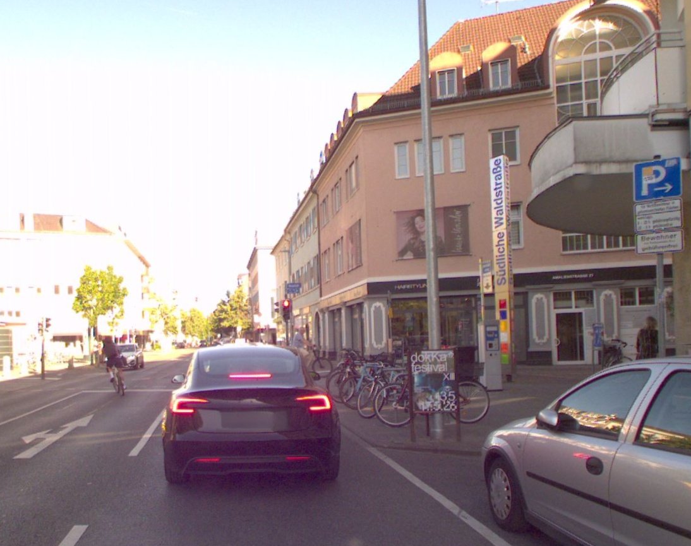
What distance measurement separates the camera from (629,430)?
11.9 feet

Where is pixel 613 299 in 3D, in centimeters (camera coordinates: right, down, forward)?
(997, 120, 2665)

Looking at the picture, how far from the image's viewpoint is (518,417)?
504 centimetres

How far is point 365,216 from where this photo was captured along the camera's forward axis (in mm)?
28586

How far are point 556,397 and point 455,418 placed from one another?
645 centimetres

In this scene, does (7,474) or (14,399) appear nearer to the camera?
(7,474)

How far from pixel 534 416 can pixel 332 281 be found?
105ft

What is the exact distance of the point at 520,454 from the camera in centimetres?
467

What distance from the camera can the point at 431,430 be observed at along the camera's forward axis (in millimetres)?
8851

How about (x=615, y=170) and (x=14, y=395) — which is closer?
(x=615, y=170)

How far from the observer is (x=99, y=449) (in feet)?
26.2

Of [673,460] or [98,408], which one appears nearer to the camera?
[673,460]

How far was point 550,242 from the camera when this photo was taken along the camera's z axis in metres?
27.3

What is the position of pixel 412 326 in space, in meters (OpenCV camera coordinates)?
(3.13, 2.91, 33.76)

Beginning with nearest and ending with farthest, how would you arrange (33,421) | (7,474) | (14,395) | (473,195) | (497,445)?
(497,445) < (7,474) < (33,421) < (14,395) < (473,195)

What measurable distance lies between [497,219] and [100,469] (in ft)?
46.4

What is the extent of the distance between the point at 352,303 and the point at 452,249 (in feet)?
20.2

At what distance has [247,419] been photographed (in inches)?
221

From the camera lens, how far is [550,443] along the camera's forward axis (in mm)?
4295

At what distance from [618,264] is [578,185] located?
17.3 metres

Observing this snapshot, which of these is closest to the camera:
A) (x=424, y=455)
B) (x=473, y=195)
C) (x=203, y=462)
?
(x=203, y=462)

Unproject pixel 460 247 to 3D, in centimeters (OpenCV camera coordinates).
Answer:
(447, -96, 2777)

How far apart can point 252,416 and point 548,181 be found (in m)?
6.74
